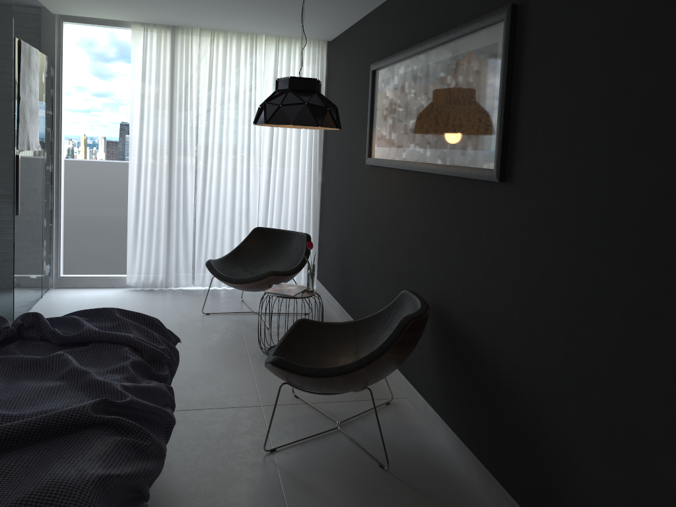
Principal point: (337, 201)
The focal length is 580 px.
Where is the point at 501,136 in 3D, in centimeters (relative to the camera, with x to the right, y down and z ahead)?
(67, -27, 241)

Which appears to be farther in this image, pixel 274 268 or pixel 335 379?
pixel 274 268

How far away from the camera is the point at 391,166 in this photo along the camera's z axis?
12.2 ft

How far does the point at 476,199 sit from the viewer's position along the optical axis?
8.78 feet

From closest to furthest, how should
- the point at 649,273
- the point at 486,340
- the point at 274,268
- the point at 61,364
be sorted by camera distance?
the point at 649,273 → the point at 61,364 → the point at 486,340 → the point at 274,268

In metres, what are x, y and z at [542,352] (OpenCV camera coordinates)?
(0.75, 0.55, 2.14)

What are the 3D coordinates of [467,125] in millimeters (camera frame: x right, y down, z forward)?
(615, -359, 2767)

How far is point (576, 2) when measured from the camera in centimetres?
201

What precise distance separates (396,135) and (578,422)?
2.19m

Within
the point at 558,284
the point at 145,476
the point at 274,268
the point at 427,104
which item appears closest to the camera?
the point at 145,476

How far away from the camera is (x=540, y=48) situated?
7.25 feet

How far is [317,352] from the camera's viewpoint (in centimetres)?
319

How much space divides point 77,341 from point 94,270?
11.2ft

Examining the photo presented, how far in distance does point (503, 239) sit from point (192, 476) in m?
1.67

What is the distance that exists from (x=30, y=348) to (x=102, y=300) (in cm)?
282

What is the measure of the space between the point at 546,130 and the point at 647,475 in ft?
3.80

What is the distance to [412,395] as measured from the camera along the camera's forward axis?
334cm

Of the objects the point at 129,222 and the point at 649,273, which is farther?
the point at 129,222

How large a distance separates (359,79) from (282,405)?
2579 millimetres

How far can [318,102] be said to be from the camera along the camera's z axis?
12.3ft

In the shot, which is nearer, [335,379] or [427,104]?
[335,379]

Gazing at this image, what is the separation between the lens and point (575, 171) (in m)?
1.98

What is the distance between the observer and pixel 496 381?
8.06ft
